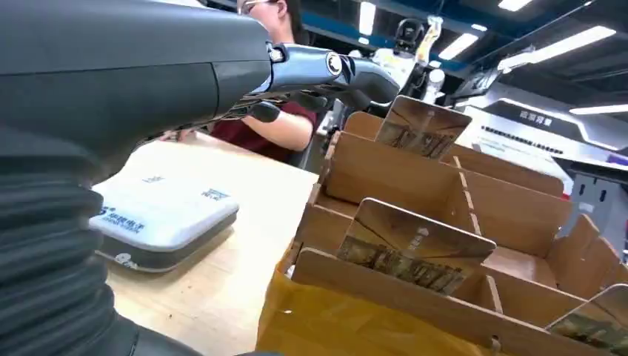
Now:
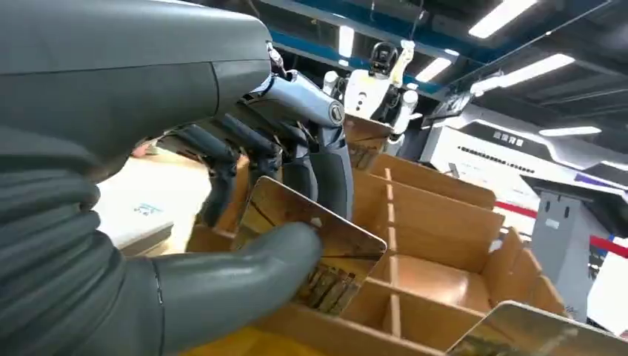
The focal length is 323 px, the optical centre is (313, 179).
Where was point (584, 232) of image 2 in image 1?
[621, 216]
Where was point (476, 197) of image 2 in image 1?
[544, 185]
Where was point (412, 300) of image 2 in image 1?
[506, 281]
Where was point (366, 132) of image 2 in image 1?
[446, 121]
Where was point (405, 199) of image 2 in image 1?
[475, 186]
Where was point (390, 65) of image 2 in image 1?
[416, 43]
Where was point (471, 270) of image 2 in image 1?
[537, 255]
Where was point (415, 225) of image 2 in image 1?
[482, 210]
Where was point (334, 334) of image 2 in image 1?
[447, 310]
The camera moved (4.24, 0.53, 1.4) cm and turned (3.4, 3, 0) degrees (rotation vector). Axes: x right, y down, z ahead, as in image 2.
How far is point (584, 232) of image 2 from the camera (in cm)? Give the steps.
In image 1: (621, 216)
Lens distortion: small
With the camera's turn undone = (621, 216) rotated by (-3.4, -3, 0) degrees = (593, 233)
Disparity in x = 593 − 584 = 9 px, too small to triangulate
Depth ≈ 121.1 cm
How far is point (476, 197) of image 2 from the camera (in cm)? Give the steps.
In image 1: (544, 185)
Lens distortion: small
With the camera's turn undone = (544, 185) rotated by (-3.4, -3, 0) degrees = (520, 204)
Disparity in x = 520 − 476 = 44 px
Pixels from centre = 520 − 313 = 207 px
Depth = (focal length × move right − pixels from centre × move ahead) / disparity = (323 × 4.24 − 207 × 1.4) / 44 = (1369.52 − 289.8) / 44 = 1079.72 / 44 = 24.5 cm
